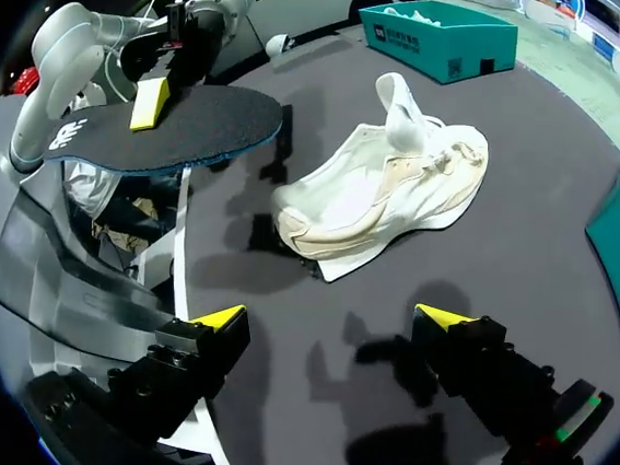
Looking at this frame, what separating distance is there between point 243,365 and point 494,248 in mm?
349

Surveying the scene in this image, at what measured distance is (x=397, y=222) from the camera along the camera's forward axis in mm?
219

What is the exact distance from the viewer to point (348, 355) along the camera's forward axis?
22.7 cm

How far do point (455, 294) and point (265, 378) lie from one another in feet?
0.81

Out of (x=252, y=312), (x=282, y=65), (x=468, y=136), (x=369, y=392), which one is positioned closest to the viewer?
(x=369, y=392)

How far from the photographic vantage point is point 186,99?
0.14m

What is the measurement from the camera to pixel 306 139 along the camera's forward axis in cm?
40.9

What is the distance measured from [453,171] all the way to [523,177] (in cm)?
15.2

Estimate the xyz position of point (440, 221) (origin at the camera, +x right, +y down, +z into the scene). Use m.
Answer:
(0.148, -0.012, 0.236)

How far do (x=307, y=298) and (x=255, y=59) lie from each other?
8.668 feet

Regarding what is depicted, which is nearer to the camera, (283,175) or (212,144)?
(212,144)

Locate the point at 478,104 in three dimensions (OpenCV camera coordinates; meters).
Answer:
(0.316, -0.246, 0.305)

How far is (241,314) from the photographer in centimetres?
10.7

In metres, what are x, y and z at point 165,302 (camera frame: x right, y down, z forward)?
(-0.474, 0.228, 0.625)

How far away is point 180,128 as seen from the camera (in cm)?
12.6

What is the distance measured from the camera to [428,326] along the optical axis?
8.9cm

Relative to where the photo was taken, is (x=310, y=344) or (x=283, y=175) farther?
(x=283, y=175)

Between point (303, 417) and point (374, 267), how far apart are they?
20.3 cm

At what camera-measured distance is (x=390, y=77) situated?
0.15 m

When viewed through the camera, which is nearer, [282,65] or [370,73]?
[370,73]

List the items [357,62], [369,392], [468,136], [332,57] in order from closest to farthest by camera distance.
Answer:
[369,392], [468,136], [357,62], [332,57]

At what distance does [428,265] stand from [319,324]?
0.465 ft

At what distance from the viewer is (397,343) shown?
21.3 centimetres
